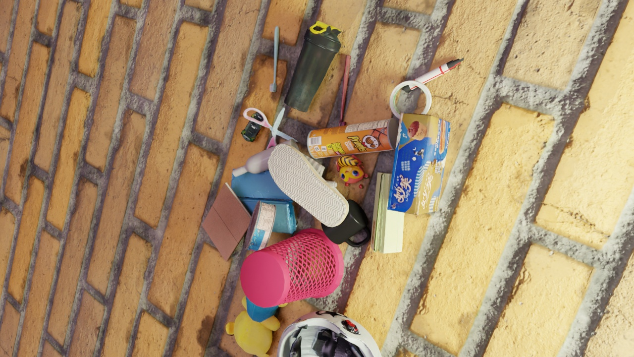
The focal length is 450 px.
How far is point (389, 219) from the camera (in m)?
1.026
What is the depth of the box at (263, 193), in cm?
126.1
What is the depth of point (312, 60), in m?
1.104
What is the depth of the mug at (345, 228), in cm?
111.8
